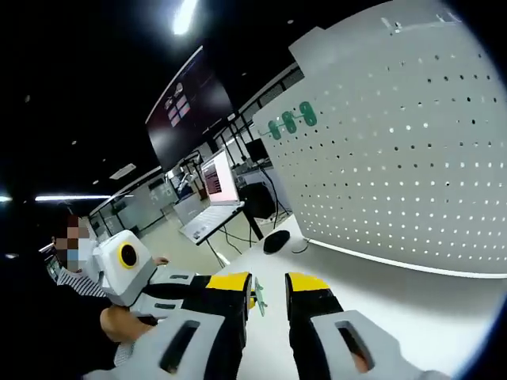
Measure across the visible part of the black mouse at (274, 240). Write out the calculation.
Actual size ≈ 9.9 cm
Edge pixels: (264, 251), (286, 230)
Apparent size = √((286 - 264)² + (251 - 230)²) = 30 px
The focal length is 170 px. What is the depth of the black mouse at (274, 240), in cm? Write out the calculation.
Distance from the camera = focal length × actual size / apparent size = 170 × 9.9 / 30 = 56.1 cm
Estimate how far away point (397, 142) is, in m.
0.160
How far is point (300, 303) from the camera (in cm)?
6.9
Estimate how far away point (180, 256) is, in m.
2.754
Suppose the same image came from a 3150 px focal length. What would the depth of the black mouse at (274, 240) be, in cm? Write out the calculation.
Distance from the camera = focal length × actual size / apparent size = 3150 × 9.9 / 30 = 1039.5 cm
